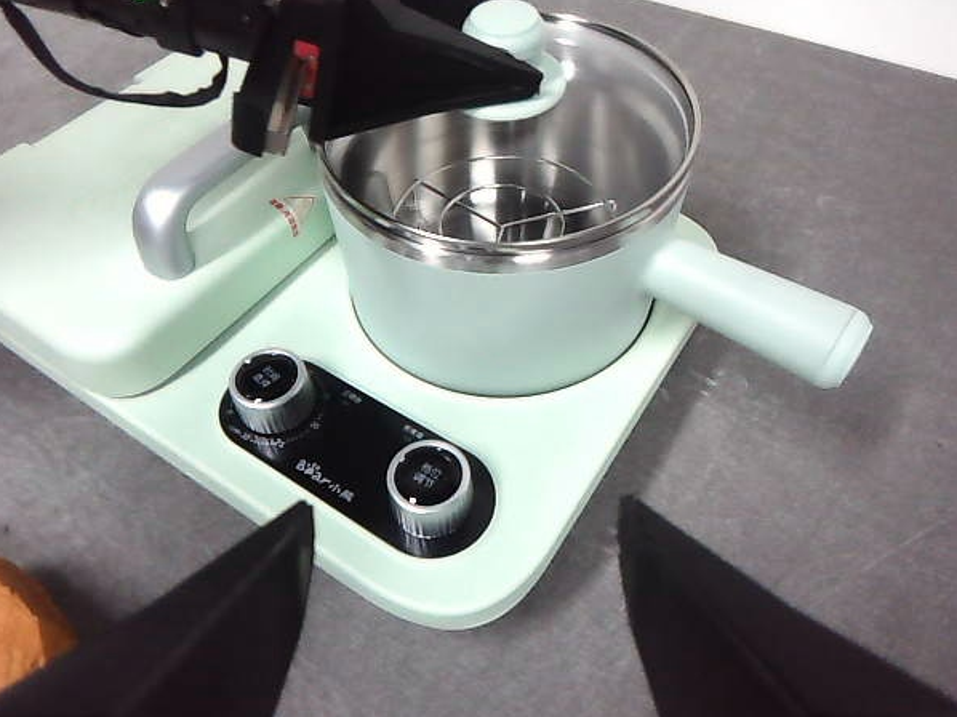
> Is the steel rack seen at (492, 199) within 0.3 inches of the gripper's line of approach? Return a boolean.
False
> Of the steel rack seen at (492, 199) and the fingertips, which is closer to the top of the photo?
The steel rack seen at (492, 199)
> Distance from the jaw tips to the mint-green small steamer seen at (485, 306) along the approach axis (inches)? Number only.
6.3
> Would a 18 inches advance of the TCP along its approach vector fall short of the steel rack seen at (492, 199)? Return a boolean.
False
